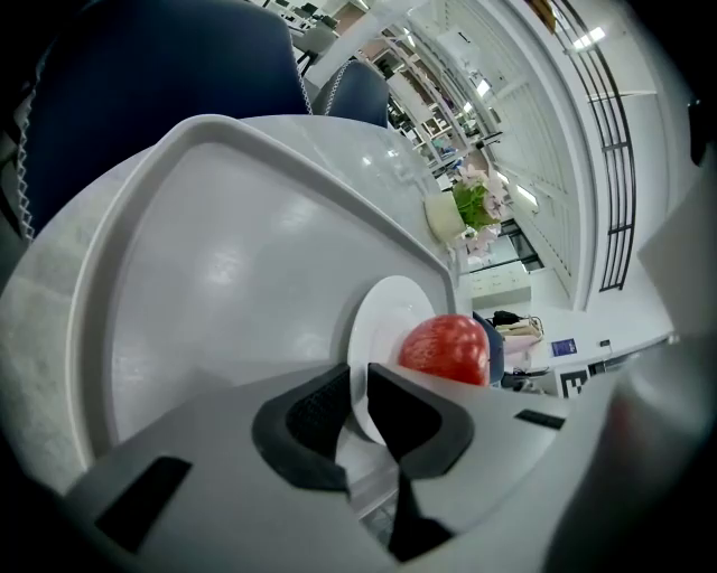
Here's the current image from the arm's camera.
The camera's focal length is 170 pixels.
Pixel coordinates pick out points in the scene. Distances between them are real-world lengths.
As the crow flies, the spot at [238, 315] to the spot at [502, 244] is 628 centimetres.
The range offset of the spot at [419, 337] beyond the spot at [238, 315] is 4 centimetres.
The spot at [341, 245] is at a depth of 14 centimetres.
The range from the camera to the spot at [249, 165] is 9 centimetres.
